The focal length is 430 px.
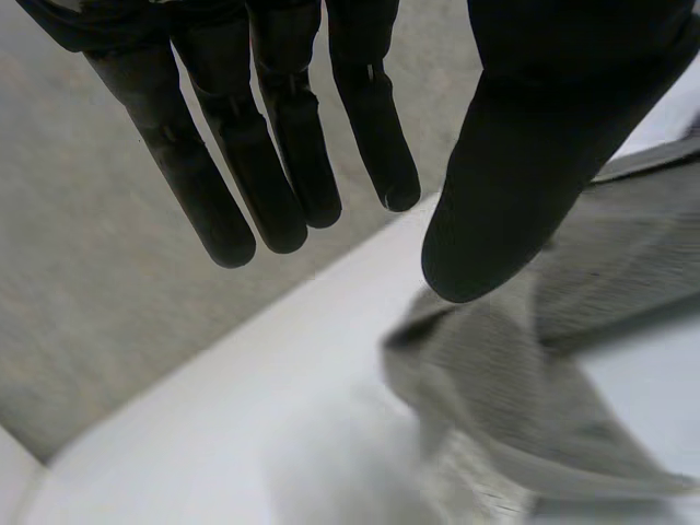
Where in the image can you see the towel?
(513,371)

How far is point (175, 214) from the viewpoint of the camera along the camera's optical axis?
0.600 meters

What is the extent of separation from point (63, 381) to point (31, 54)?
41.7 cm

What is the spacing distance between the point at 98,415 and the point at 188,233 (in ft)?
0.932

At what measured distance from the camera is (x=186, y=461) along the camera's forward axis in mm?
437

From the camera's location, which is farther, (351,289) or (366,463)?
(351,289)

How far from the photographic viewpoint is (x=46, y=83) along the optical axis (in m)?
0.525

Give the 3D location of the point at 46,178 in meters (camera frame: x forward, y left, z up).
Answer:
(0.538, 0.385, 0.111)

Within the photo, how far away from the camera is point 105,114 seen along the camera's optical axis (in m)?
0.553

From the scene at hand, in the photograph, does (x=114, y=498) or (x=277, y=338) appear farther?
(x=277, y=338)

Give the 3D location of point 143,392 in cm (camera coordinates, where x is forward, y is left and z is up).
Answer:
(61.3, 29.8, -18.1)

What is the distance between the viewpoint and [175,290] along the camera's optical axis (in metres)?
0.614

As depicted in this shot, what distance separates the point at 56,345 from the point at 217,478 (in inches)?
13.00

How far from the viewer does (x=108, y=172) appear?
0.562m

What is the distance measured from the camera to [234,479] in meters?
0.388

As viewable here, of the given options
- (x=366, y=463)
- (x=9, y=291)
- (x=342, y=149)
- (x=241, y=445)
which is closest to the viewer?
(x=366, y=463)

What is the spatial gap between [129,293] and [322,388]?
1.085ft

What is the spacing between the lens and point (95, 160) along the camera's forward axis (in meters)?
0.555
